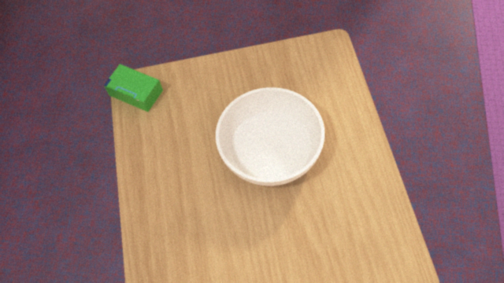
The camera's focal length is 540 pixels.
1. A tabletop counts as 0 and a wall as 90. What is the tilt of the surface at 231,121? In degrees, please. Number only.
67
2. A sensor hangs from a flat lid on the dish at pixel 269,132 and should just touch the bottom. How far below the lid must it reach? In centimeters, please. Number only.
3.2
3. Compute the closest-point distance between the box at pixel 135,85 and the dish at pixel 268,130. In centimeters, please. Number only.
10.4
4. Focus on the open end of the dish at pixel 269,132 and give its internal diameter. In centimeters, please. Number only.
12.3
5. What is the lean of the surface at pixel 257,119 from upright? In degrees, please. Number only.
89
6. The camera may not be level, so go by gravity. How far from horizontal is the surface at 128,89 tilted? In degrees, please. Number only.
0
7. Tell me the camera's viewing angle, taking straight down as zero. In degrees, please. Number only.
29
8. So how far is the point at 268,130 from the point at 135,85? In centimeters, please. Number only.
18.2
